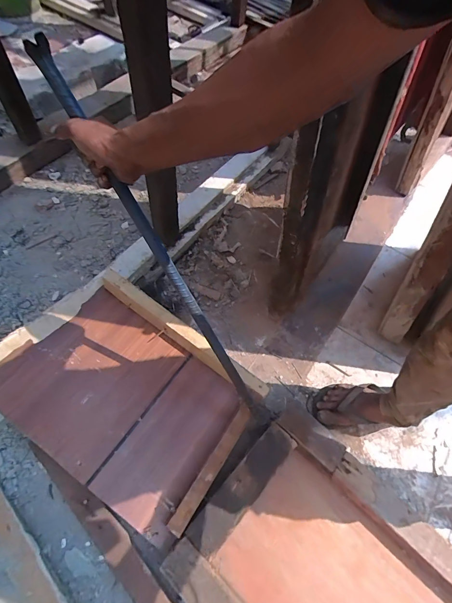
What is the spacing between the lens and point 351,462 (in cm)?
72.5

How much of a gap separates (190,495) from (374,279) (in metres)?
0.85

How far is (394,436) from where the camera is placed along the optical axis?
82.3 cm

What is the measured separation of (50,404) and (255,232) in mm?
782

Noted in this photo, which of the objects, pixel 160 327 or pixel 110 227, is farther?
pixel 110 227

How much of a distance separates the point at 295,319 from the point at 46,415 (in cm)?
67.1

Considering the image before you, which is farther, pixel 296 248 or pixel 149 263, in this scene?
pixel 149 263

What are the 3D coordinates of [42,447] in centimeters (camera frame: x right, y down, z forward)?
(-37.2, 29.6, 64.9)

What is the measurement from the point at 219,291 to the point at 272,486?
1.742ft

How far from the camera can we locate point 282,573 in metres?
0.63

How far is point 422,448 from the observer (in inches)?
31.99

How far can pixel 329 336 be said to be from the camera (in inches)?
37.53

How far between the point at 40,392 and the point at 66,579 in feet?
1.18

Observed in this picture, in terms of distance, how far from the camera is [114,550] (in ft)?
2.07

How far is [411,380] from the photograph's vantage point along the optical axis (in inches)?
25.03

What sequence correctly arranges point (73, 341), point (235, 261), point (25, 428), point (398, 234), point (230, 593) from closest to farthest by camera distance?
point (230, 593) → point (25, 428) → point (73, 341) → point (235, 261) → point (398, 234)

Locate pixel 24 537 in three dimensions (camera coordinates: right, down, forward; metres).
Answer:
(-0.378, 0.442, 0.600)

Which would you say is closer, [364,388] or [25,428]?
[25,428]

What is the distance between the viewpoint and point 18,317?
0.86 meters

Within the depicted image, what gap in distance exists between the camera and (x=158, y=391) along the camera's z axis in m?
0.77

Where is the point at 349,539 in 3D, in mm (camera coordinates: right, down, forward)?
(258, 497, 672)

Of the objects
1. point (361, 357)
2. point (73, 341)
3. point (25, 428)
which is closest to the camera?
point (25, 428)

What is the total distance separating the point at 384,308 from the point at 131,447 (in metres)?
0.83
